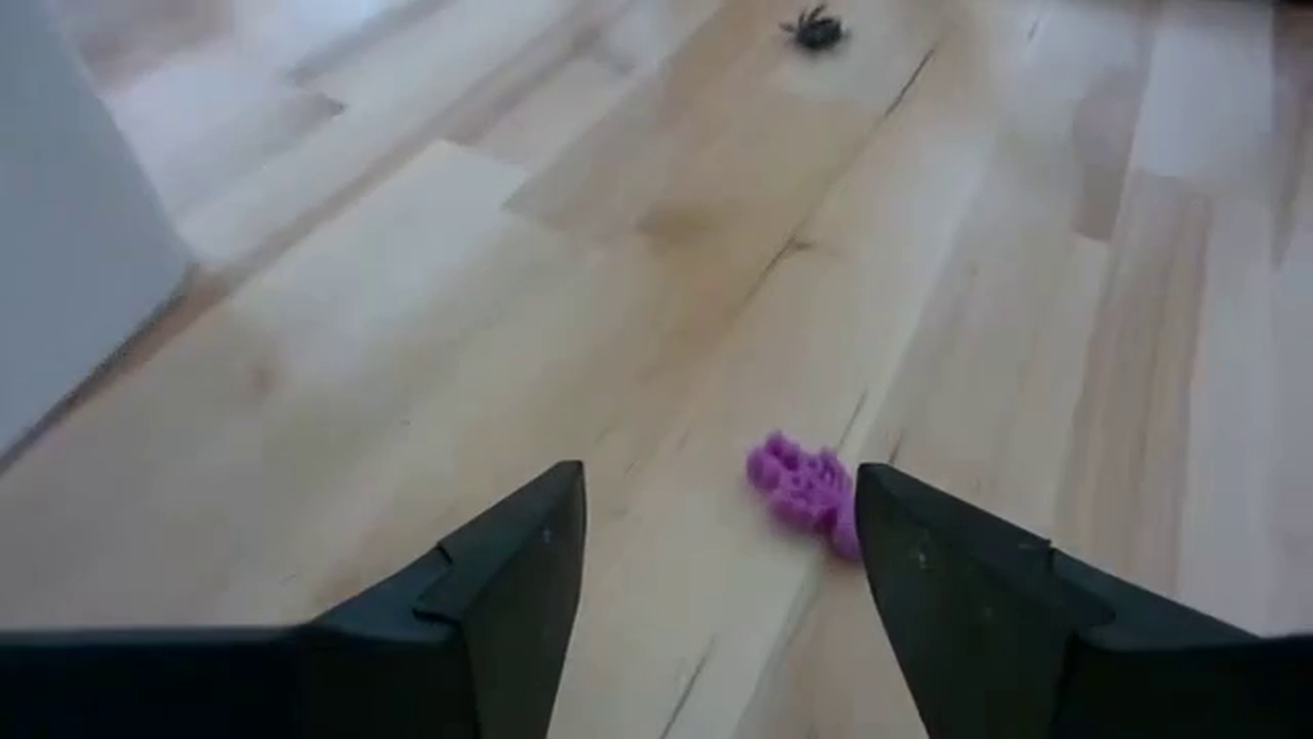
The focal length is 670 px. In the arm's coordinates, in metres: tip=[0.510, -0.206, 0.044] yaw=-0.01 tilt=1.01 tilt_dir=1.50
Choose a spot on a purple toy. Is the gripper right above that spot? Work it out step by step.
Purple toy: pixel (805, 481)
Going straight down, the gripper lands at: (693, 583)
Offset right in the image: about 0.024 m
Offset up in the image: about 0.019 m
Image right, in the arm's axes = (cos(yaw), sin(yaw)) = (cos(-0.01), sin(-0.01)) = (1.000, -0.010)
Image up, in the arm's axes = (-sin(yaw), cos(yaw)) = (0.010, 1.000)
Move = offset right * image right + offset up * image up = 0.024 * (1.000, -0.010) + 0.019 * (0.010, 1.000) = (0.024, 0.019) m
Goal = tip + move = (0.510, -0.206) + (0.024, 0.019) = (0.534, -0.187) m
Length of the move = sqrt(0.024^2 + 0.019^2) = 0.031 m
Lined up (within 0.02 m)? 0.031 >= 0.02, so no
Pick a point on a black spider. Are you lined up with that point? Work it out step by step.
Black spider: pixel (817, 31)
Going straight down, the gripper lands at: (693, 583)
Offset right in the image: about 0.059 m
Offset up in the image: about 0.239 m
Image right, in the arm's axes = (cos(yaw), sin(yaw)) = (cos(-0.01), sin(-0.01)) = (1.000, -0.010)
Image up, in the arm's axes = (-sin(yaw), cos(yaw)) = (0.010, 1.000)
Move = offset right * image right + offset up * image up = 0.059 * (1.000, -0.010) + 0.239 * (0.010, 1.000) = (0.061, 0.238) m
Goal = tip + move = (0.510, -0.206) + (0.061, 0.238) = (0.571, 0.032) m
Length of the move = sqrt(0.061^2 + 0.238^2) = 0.246 m
Lined up (within 0.02 m)? 0.246 >= 0.02, so no
